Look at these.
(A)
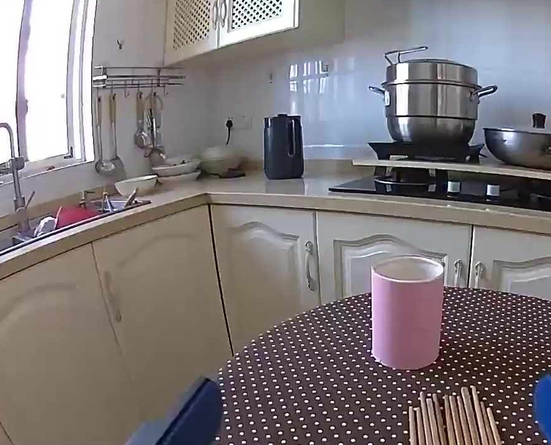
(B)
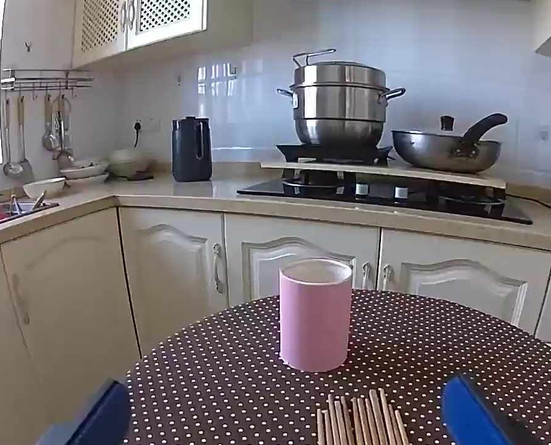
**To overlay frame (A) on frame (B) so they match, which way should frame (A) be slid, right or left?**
Left

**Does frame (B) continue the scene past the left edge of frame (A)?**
No

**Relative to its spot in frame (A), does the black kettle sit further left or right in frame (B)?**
Left

